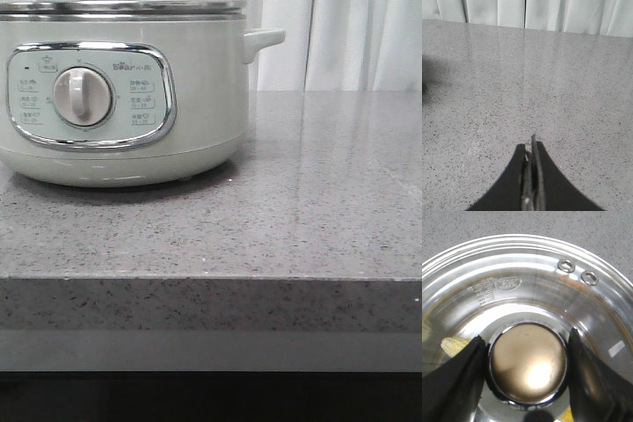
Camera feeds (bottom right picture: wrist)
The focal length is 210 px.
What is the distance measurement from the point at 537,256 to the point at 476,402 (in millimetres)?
145

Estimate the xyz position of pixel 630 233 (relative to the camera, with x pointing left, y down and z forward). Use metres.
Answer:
(-0.194, -0.157, 0.399)

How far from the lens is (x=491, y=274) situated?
0.686 feet

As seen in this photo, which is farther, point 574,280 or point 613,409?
point 574,280

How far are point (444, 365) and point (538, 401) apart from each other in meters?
0.04

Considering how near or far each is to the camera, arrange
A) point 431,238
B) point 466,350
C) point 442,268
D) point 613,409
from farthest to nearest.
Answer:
point 431,238 → point 442,268 → point 466,350 → point 613,409

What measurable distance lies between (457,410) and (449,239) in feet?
1.14

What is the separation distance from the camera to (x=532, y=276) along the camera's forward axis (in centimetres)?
21.8

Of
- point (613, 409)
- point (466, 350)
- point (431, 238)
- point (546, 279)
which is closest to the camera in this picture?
point (613, 409)

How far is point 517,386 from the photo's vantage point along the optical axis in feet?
0.34

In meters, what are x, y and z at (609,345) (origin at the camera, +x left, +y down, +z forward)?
(-0.083, 0.029, 0.218)

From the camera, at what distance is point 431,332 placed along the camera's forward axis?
0.694 ft

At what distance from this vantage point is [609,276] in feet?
0.65

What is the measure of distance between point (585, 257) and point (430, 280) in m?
0.14

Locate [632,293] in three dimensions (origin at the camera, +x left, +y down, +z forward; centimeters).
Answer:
(-9.6, -2.1, 19.6)

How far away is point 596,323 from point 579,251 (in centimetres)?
7.6

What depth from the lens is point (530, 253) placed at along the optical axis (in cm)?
20.5

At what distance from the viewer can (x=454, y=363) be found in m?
0.09

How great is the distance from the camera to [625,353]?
20.4 cm

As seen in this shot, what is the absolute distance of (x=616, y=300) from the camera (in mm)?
200

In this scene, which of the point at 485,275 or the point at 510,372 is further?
the point at 485,275

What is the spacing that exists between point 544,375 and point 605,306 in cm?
12.7

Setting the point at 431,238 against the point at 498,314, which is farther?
the point at 431,238
